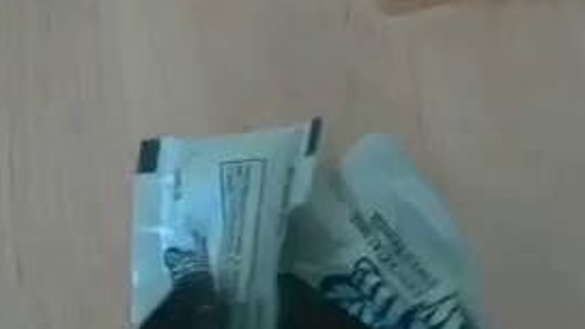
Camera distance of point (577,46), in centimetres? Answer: 13.5 centimetres.
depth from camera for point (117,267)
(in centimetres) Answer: 11.3 centimetres.
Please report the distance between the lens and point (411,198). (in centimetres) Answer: 11.5 centimetres.
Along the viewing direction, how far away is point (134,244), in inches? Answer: 4.5 inches.
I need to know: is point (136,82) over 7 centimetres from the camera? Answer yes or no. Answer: Yes.
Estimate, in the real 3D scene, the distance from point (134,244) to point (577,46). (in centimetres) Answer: 8.7 centimetres.
